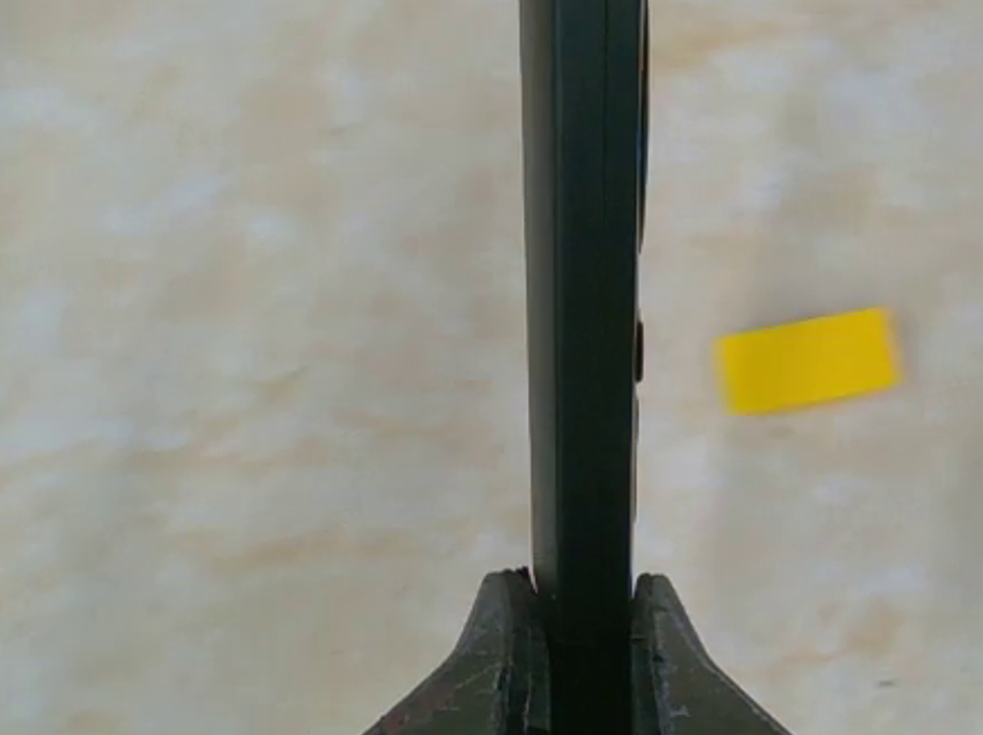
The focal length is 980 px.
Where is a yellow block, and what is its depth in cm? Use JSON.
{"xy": [819, 360], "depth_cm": 29.9}
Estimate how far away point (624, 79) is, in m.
0.096
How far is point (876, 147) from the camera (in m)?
0.321
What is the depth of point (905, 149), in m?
0.319
